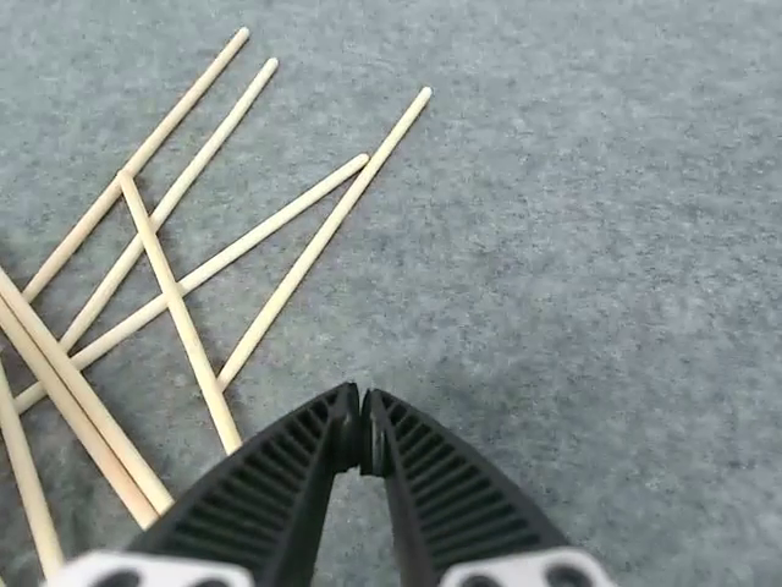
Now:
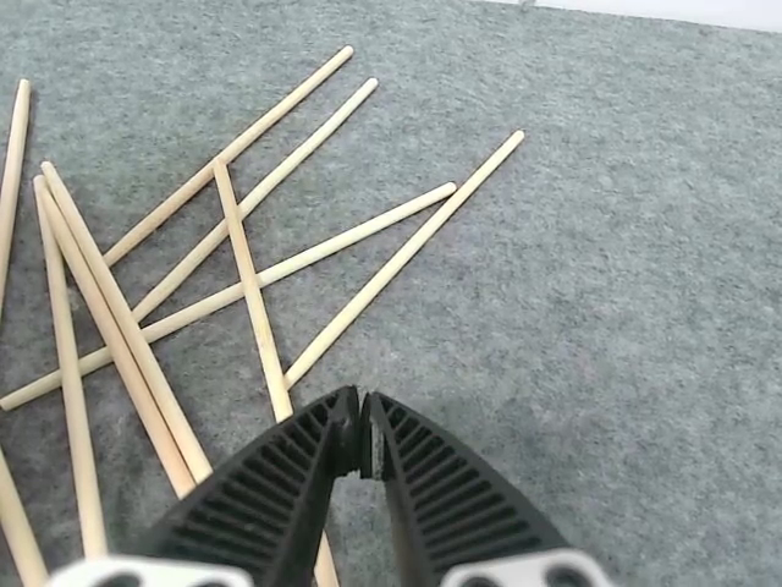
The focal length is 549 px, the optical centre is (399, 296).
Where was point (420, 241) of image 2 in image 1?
[339, 218]
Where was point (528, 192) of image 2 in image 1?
[442, 149]
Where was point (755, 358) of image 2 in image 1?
[675, 276]
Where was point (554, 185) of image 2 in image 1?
[467, 137]
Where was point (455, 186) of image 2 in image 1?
[367, 156]
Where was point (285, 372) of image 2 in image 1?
[218, 373]
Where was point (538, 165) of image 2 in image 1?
[450, 120]
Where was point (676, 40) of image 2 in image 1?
out of view
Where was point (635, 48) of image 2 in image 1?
out of view
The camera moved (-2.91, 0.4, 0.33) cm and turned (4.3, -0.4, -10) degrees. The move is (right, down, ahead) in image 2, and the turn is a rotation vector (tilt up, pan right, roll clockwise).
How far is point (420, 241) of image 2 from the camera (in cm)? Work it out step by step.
In image 1: (339, 218)
Lens distortion: small
Corrected for the turn = (339, 218) rotated by (-4.3, 0.4, 10) degrees = (354, 251)
Parallax in x = 354 − 420 = -66 px
Pixels from centre = 354 − 399 = -45 px
Depth = (focal length × move right − pixels from centre × move ahead) ÷ parallax = (549 × (-2.91) − (-45) × 0.33) ÷ (-66) = (-1597.59 − (-14.85)) ÷ (-66) = -1582.74 ÷ (-66) = 24.0 cm
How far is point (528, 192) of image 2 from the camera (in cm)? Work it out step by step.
In image 1: (442, 149)
Lens distortion: small
Corrected for the turn = (442, 149) rotated by (-4.3, 0.4, 10) degrees = (466, 202)
Parallax in x = 466 − 528 = -62 px
Pixels from centre = 466 − 399 = 67 px
Depth = (focal length × move right − pixels from centre × move ahead) ÷ parallax = (549 × (-2.91) − 67 × 0.33) ÷ (-62) = (-1597.59 − 22.11) ÷ (-62) = -1619.7 ÷ (-62) = 26.1 cm
